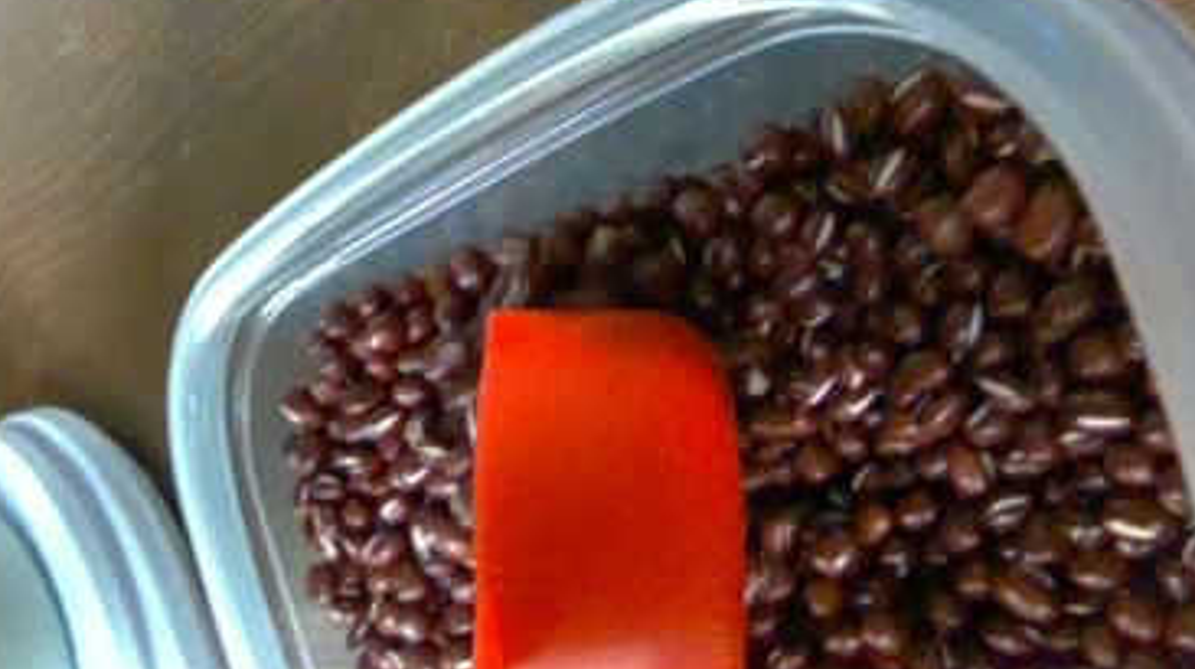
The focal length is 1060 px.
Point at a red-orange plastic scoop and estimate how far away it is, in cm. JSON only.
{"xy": [608, 461], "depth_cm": 12.4}
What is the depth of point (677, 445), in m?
0.13
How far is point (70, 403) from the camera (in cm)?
39.2
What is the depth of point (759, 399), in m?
0.14
